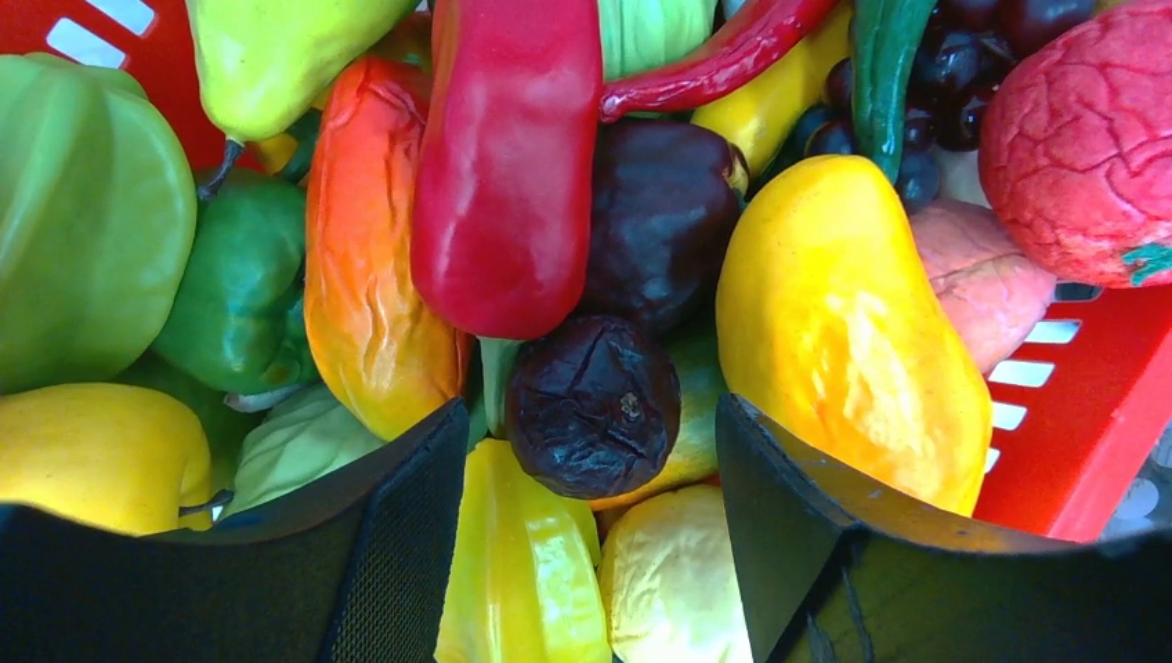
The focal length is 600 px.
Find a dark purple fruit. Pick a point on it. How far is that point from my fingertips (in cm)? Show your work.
Where the fingertips would meet: pixel (595, 409), depth ≈ 14.9 cm
Dark purple fruit: pixel (592, 404), depth ≈ 15.2 cm
Forward = object depth − fingertip depth = 15.2 − 14.9 = 0.3 cm
Right of the fingertips ≈ -0.1 cm
Down from the fingertips ≈ -0.1 cm
Total distance = √(forward² + right² + down²) = √(0.3² + (-0.1)² + (-0.1)²) = 0.3 cm
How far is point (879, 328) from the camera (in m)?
0.140
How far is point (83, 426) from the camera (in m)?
0.145
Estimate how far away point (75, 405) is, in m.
0.149
